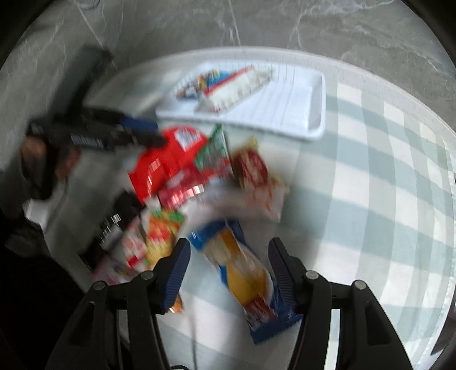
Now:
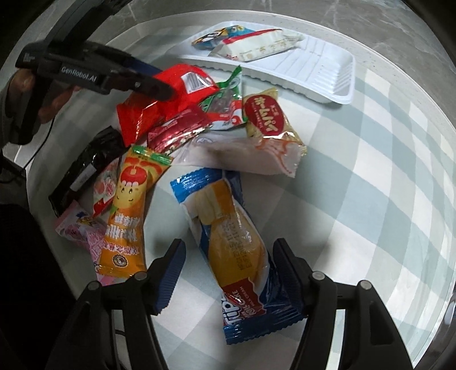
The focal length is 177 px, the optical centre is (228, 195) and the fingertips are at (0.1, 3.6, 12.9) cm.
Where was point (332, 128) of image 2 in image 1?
[310, 160]
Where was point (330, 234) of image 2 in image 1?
[318, 252]
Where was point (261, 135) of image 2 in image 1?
[250, 186]
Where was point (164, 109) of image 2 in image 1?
[167, 168]
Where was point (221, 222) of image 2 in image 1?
[232, 260]
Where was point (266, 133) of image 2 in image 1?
[254, 184]
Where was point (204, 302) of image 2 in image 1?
[230, 319]
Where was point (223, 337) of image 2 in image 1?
[250, 340]
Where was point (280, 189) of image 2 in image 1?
[273, 225]
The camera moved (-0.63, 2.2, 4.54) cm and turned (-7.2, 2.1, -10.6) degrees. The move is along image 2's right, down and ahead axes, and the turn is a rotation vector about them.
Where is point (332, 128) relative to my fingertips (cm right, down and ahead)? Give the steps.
Match in image 1: (310, 160)
Lens distortion: too large to triangulate
Estimated depth ≈ 15.4 cm
Right of the camera ≈ 11.1 cm
Down from the camera ≈ -7.2 cm
From the fingertips = (right, down, depth) − fingertips = (11.1, -7.2, 15.4) − (0.1, 3.6, 12.9) = (11.0, -10.8, 2.5) cm
Between the fingers? no
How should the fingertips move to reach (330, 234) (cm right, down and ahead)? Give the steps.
Match in image 1: (318, 252)
Lens distortion: noticeable, but triangulation still works here
With the camera's turn undone = (318, 252) rotated by (7.2, -2.1, 10.6) degrees = (298, 242)
Parallax in x = 298 − 330 = -32 px
Pixels from centre = 298 − 228 = 70 px
Depth = (focal length × move right − pixels from centre × move ahead) ÷ parallax = (177 × (-0.63) − 70 × 4.54) ÷ (-32) = (-111.51 − 317.8) ÷ (-32) = -429.31 ÷ (-32) = 13.4 cm
Right of the camera ≈ 9.0 cm
Down from the camera ≈ 3.4 cm
From the fingertips = (right, down, depth) − fingertips = (9.0, 3.4, 13.4) − (0.1, 3.6, 12.9) = (8.9, -0.2, 0.5) cm
Between the fingers? no
